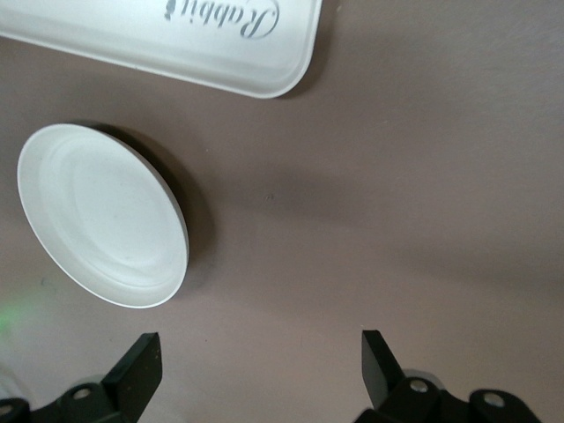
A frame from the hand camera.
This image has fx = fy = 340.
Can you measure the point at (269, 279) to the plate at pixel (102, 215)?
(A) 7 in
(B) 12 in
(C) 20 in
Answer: (A) 7 in
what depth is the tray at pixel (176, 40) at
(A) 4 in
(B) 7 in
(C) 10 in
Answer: (C) 10 in
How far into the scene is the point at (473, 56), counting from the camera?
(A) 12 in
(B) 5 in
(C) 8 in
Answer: (C) 8 in
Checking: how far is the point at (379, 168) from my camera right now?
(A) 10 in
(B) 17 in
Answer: (A) 10 in
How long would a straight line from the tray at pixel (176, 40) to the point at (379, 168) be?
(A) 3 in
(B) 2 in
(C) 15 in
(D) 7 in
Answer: (D) 7 in
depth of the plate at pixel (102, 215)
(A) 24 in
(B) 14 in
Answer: (B) 14 in
